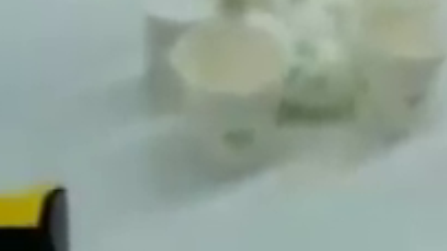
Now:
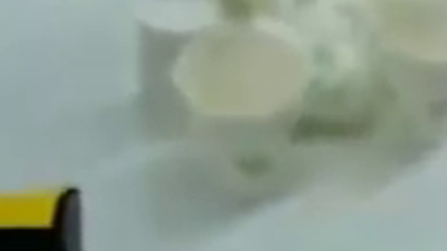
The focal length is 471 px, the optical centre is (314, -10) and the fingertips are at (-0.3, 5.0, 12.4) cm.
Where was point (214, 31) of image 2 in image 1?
[210, 23]
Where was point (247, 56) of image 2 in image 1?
[236, 46]
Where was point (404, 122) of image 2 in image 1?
[375, 110]
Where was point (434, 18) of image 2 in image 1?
[412, 20]
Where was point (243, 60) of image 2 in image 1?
[232, 50]
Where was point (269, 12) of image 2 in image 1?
[263, 7]
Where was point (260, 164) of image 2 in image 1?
[245, 140]
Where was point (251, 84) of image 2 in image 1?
[239, 69]
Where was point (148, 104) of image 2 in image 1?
[150, 85]
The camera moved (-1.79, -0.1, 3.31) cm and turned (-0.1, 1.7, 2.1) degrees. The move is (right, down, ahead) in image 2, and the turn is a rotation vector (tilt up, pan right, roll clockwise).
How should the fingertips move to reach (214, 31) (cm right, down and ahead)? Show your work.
Match in image 1: (210, 23)
Lens distortion: too large to triangulate
Depth by eye ≈ 26.6 cm
Right of the camera ≈ -5.8 cm
Down from the camera ≈ 2.4 cm
From the fingertips = (right, down, depth) - fingertips = (-5.8, 2.4, 26.6) - (-0.3, 5.0, 12.4) = (-5.5, -2.6, 14.2) cm
Between the fingers? no
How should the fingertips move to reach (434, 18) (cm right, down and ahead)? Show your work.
Match in image 1: (412, 20)
Lens distortion: small
Corrected for the turn = (412, 20) rotated by (0.1, -1.7, -2.1) degrees = (399, 16)
Shift in x = 399 - 434 = -35 px
Pixels from centre = 399 - 314 = 85 px
Depth = (focal length · move right - pixels from centre · move ahead) / shift = (471 · (-1.79) - 85 · 3.31) / (-35) = (-843.09 - 281.35) / (-35) = -1124.44 / (-35) = 32.1 cm
Right of the camera ≈ 8.4 cm
Down from the camera ≈ 2.0 cm
From the fingertips = (right, down, depth) - fingertips = (8.4, 2.0, 32.1) - (-0.3, 5.0, 12.4) = (8.7, -3.0, 19.7) cm
Between the fingers? no
